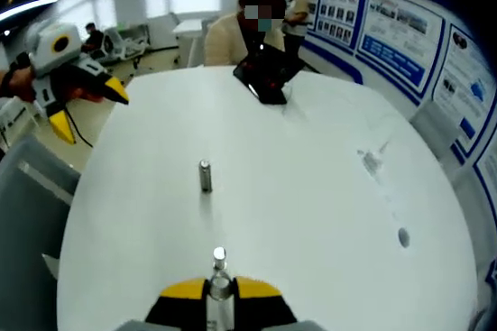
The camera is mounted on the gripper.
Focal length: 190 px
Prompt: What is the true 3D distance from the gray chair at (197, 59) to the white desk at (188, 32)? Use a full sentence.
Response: The distance separating the gray chair at (197, 59) and the white desk at (188, 32) is roughly 33.3cm.

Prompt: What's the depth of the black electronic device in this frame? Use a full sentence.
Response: From where the picture was taken, the black electronic device is about 43.0cm away.

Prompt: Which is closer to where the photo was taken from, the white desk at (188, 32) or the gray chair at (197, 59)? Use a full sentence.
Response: Looking at the white desk at (188, 32) and the gray chair at (197, 59), the camera sits closer to the white desk.

